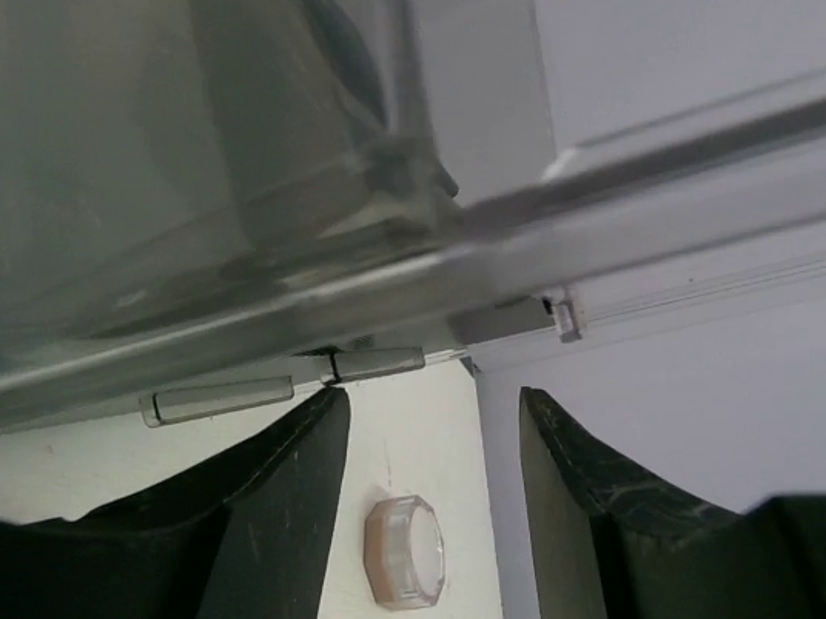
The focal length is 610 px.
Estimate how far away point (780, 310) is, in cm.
73.0
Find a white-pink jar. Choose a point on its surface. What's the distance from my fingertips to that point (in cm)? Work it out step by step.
Where the fingertips would meet: at (430, 398), depth ≈ 14.9 cm
White-pink jar: at (401, 552), depth ≈ 35.7 cm
Forward = object depth − fingertip depth = 35.7 − 14.9 = 20.8 cm
Right of the fingertips ≈ -2.5 cm
Down from the fingertips ≈ 11.4 cm
Distance = √(forward² + right² + down²) = √(20.8² + (-2.5)² + 11.4²) = 23.9 cm
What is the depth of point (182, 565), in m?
0.061
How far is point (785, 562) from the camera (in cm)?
3.4
